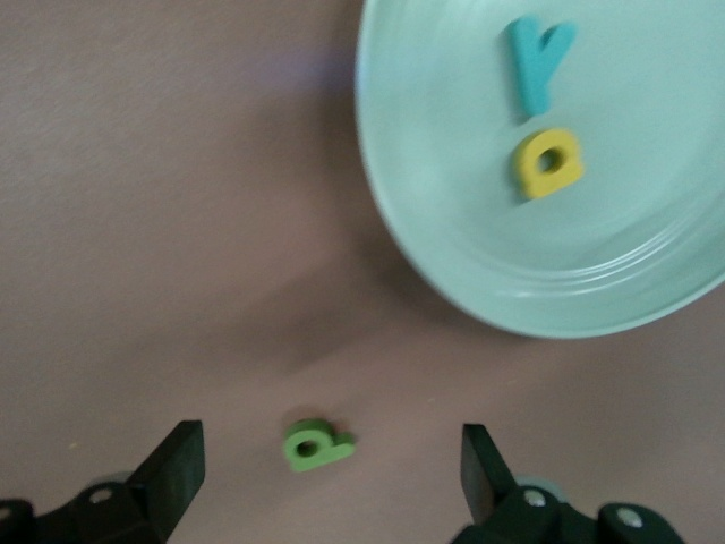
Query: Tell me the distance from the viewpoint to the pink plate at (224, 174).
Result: No pink plate in view, so I can't say.
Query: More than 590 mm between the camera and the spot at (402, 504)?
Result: No.
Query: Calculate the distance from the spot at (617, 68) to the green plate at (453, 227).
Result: 90 mm.
